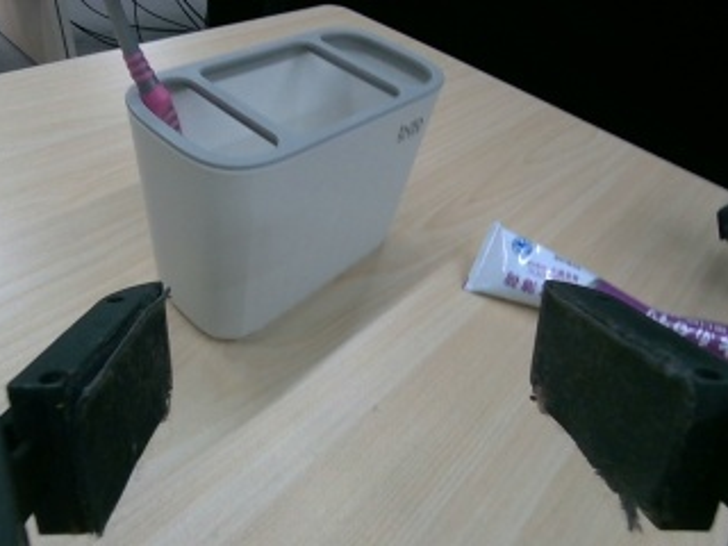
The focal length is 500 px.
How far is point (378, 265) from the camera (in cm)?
31.1
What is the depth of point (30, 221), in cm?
29.7
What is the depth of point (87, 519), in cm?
6.7
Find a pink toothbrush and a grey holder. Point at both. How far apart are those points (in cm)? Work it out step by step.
Pink toothbrush: pixel (139, 69), depth ≈ 18.6 cm
Grey holder: pixel (287, 171), depth ≈ 18.7 cm
Gap in the image plane ≈ 6.8 cm
Depth gap = 18.7 - 18.6 = 0.1 cm
Total distance = sqrt(gap in the image plane^2 + depth gap^2) = sqrt(6.8^2 + 0.1^2) = 6.8 cm
